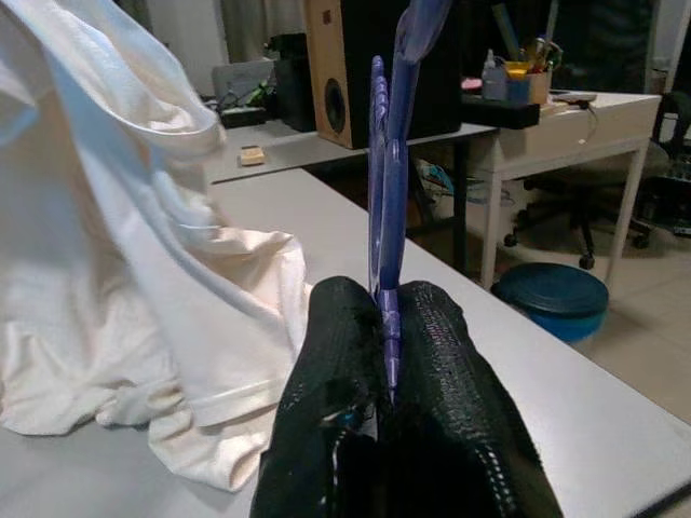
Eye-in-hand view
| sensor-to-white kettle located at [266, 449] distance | White kettle not found |
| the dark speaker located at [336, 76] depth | 90.2 centimeters |
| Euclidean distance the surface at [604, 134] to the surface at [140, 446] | 119.1 centimeters |
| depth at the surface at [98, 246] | 29.5 centimeters |
